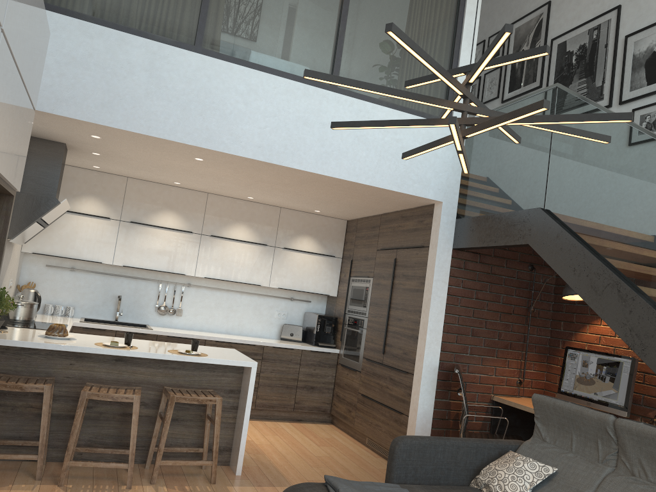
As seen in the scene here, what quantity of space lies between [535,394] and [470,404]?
1390 millimetres

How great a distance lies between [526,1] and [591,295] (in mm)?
4445

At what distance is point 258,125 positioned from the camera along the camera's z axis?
4.44 m

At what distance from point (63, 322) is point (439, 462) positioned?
3.73m

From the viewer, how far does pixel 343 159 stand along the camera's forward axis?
185 inches

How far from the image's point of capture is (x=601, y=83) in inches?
210

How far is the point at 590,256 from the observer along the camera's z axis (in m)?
3.63

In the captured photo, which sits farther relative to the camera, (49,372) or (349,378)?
(349,378)

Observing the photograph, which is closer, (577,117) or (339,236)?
(577,117)

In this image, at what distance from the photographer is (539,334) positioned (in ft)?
17.7

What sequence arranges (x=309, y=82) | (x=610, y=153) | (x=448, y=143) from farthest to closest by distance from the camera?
1. (x=309, y=82)
2. (x=610, y=153)
3. (x=448, y=143)

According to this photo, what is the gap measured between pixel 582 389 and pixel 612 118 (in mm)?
3586

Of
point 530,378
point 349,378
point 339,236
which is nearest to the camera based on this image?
point 530,378

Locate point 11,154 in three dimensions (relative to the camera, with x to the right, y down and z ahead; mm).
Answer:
(-1267, -366, 2277)

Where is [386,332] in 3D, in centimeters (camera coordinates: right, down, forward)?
(58, 86, 561)

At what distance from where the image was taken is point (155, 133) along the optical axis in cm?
415

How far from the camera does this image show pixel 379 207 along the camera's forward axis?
18.9ft

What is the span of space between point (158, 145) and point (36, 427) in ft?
7.28

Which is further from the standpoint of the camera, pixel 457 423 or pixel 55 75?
pixel 457 423

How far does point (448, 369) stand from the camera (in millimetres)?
5015

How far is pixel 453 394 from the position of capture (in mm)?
5026

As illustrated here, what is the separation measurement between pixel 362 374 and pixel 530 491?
2834 mm

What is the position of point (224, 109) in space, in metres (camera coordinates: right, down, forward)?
(-0.79, -1.05, 4.35)
